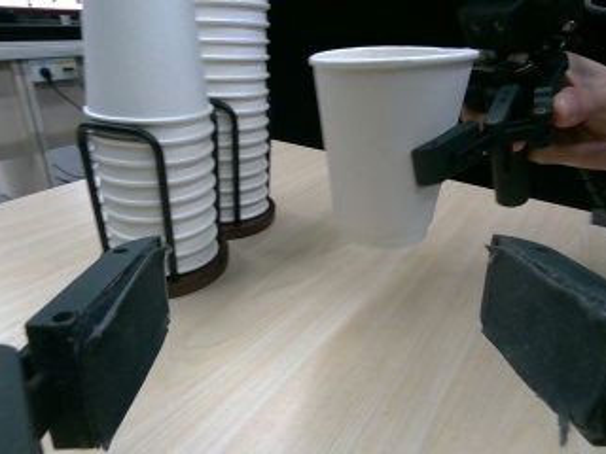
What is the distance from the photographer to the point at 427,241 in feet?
1.270

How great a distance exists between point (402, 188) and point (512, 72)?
0.098 metres

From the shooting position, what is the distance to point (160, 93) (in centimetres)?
25.1

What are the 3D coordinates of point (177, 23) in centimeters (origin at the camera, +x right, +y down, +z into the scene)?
(-7.6, -12.3, 24.5)

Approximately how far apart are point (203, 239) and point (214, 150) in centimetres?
6.8

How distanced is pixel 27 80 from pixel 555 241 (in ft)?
4.437

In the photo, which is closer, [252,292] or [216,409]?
[216,409]

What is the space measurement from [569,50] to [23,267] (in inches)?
16.69

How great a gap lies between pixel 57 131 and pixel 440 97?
4.482 ft

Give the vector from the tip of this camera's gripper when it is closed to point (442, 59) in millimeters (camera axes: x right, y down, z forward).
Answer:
(62, -90, 90)

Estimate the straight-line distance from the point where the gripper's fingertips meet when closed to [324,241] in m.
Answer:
0.267

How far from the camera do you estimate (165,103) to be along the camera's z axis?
255 mm

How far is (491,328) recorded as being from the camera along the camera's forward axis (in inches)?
3.77

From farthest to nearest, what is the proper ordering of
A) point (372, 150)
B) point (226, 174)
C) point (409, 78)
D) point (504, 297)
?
point (226, 174), point (372, 150), point (409, 78), point (504, 297)

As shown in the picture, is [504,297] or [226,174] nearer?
[504,297]

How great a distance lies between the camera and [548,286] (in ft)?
0.251

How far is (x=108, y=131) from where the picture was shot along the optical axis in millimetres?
254

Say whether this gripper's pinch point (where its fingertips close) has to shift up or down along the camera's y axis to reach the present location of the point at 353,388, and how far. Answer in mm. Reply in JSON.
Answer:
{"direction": "down", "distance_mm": 86}

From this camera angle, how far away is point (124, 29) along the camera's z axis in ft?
0.771

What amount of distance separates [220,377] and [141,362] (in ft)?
0.557

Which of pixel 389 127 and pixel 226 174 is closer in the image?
pixel 389 127

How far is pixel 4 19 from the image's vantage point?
119.5 centimetres

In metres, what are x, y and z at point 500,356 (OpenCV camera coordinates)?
(0.126, 0.083, 0.264)

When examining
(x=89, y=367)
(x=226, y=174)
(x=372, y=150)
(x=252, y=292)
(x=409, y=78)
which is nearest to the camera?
(x=89, y=367)

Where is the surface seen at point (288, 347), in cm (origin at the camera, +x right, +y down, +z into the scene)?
(-0.9, 7.8, 26.5)

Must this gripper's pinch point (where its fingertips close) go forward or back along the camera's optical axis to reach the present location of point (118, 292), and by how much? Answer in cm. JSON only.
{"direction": "back", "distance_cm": 3.7}

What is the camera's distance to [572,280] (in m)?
0.074
